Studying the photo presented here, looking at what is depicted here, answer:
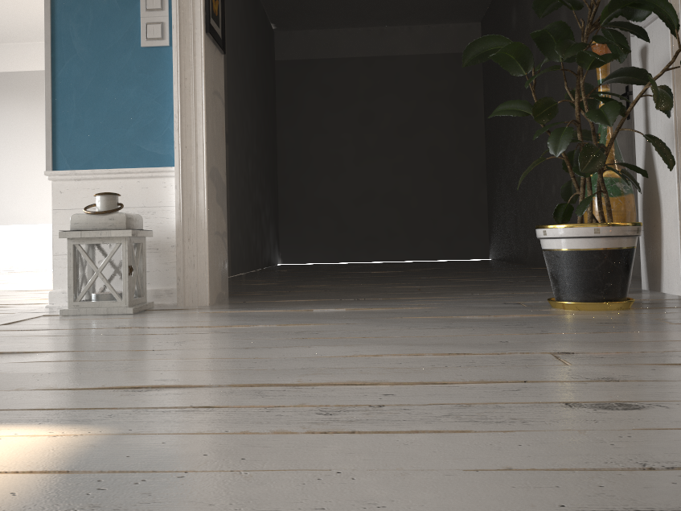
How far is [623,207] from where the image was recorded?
3.05 m

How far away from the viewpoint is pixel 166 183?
304 cm

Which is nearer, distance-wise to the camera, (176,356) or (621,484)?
(621,484)

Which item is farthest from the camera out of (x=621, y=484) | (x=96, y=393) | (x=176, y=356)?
(x=176, y=356)

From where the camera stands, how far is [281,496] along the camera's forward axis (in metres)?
0.73

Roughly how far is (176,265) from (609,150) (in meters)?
1.76

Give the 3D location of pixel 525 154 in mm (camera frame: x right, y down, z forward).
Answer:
(1747, -959, 6723)

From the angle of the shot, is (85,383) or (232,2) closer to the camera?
(85,383)

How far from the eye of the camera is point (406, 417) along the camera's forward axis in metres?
1.03

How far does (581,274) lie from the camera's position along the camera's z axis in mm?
2448

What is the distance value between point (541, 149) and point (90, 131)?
4171mm

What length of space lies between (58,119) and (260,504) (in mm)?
2748

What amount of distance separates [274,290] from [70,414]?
109 inches

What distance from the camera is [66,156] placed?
306cm

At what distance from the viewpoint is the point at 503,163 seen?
778cm

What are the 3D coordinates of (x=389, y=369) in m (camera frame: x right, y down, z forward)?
(0.09, 0.22, 1.40)

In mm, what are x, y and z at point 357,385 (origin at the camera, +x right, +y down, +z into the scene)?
(29, 228, 1272)

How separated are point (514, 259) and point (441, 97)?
8.48ft

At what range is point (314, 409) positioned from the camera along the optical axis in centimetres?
110

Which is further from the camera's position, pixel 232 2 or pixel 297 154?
pixel 297 154

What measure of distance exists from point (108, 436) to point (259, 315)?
1.63 meters

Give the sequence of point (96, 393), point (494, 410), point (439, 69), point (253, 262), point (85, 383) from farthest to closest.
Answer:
point (439, 69)
point (253, 262)
point (85, 383)
point (96, 393)
point (494, 410)

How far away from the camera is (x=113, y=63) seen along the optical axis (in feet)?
9.98
